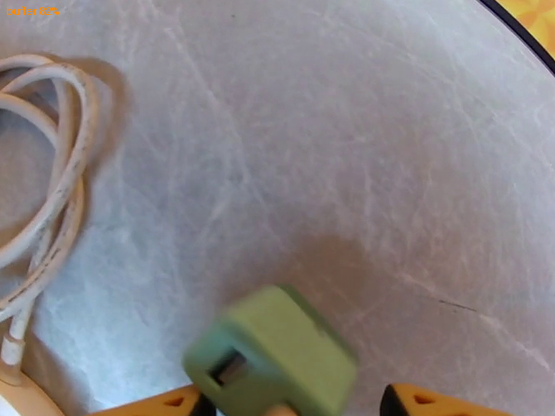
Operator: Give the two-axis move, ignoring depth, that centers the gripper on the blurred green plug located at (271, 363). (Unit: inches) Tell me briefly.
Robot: Roughly 0.3 inches left and 0.8 inches up.
